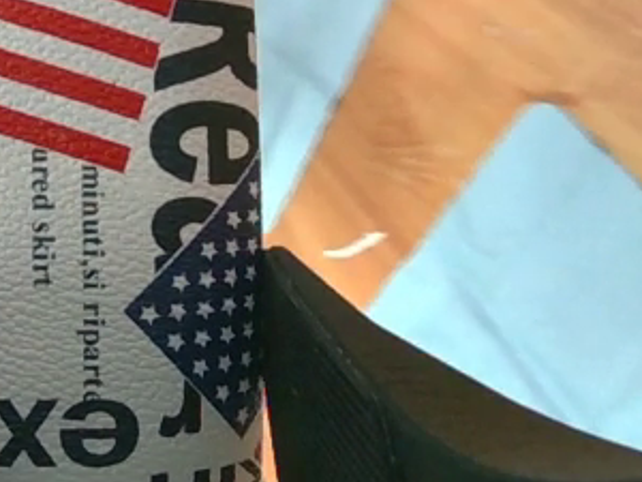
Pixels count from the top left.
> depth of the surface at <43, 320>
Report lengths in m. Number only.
0.113
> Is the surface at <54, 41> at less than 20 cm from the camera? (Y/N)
Y
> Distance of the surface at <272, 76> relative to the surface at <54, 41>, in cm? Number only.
32.4
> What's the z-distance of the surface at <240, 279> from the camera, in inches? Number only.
5.0
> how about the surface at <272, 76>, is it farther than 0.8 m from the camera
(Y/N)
N
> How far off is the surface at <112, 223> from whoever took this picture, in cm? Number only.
11.5
